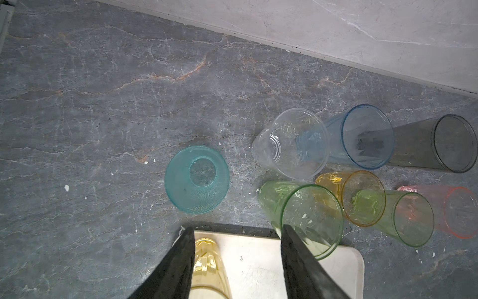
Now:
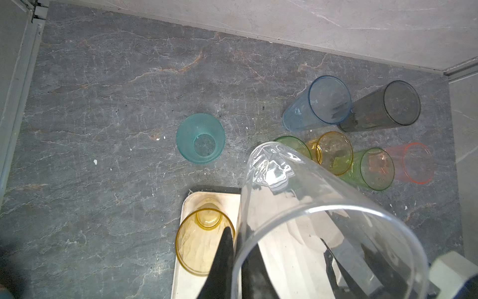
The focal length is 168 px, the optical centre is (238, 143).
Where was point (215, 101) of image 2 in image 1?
[218, 119]
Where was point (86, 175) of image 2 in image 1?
[53, 205]
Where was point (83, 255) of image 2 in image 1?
out of view
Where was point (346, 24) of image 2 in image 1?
[380, 36]
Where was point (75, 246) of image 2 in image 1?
[35, 294]
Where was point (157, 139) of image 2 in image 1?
[146, 162]
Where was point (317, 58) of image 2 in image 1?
[340, 73]
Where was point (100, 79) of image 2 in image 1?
[79, 84]
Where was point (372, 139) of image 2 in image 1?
[399, 172]
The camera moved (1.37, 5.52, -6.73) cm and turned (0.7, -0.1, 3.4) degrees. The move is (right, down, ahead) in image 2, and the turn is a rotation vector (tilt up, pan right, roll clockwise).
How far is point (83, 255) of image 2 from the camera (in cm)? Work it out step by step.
In image 1: out of view, so can't triangulate
Depth ≈ 32.9 cm
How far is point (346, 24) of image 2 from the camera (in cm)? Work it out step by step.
In image 1: (380, 36)
Lens distortion: small, but non-square pixels can throw off triangulation
Depth ≈ 40.7 cm
